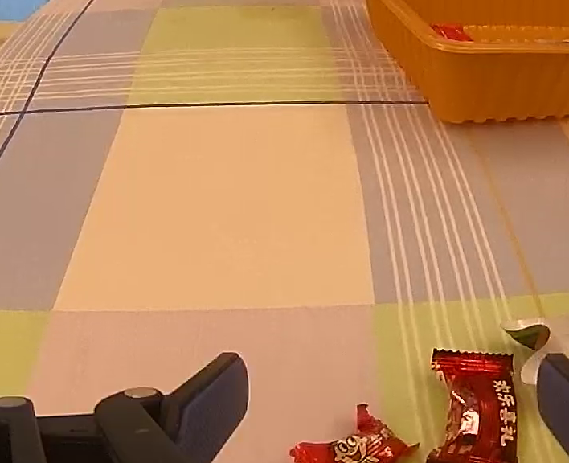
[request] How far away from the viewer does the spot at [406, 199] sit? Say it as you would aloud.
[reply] Thirteen inches.
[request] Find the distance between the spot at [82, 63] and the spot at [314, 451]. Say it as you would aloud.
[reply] Fourteen inches.
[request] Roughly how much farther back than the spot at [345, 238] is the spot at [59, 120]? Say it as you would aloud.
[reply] Three inches.
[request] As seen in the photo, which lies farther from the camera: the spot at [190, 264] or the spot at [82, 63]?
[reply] The spot at [82, 63].
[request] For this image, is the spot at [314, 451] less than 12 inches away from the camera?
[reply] Yes.
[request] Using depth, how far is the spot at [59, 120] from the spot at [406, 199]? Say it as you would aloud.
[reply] Nine inches.
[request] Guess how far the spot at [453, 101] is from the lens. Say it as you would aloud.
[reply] Fourteen inches.
